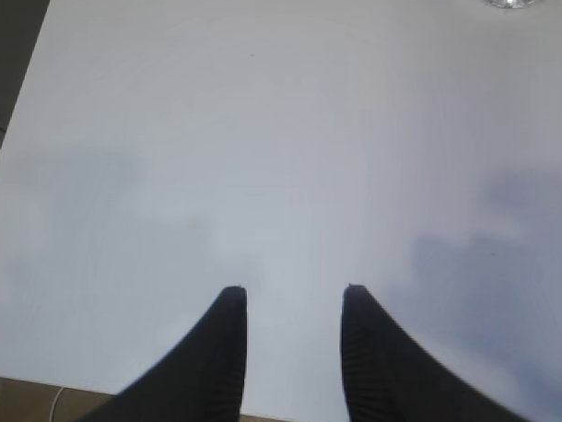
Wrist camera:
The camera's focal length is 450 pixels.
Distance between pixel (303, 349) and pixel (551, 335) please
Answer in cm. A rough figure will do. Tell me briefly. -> I'd say 15 centimeters.
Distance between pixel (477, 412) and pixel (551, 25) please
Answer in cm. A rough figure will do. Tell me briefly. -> I'd say 36 centimeters.
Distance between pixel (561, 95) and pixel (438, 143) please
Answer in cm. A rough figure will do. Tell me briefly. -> I'd say 9 centimeters.
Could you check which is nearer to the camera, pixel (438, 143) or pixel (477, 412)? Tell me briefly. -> It's pixel (477, 412).
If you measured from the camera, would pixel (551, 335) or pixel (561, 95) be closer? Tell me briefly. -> Pretty sure it's pixel (551, 335).
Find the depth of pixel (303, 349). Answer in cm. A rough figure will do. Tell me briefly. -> About 29 centimeters from the camera.
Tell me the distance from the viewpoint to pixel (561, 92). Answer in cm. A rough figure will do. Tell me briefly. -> 32 centimeters.
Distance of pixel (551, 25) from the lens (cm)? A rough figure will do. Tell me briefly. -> 33 centimeters.
